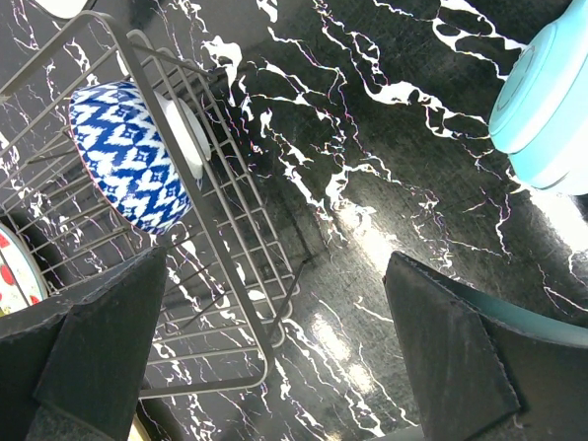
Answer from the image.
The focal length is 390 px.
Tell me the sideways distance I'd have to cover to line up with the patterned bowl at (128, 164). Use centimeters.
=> About 8.7 cm left.
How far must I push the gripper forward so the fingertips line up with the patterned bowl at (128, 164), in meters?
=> 0.089 m more.
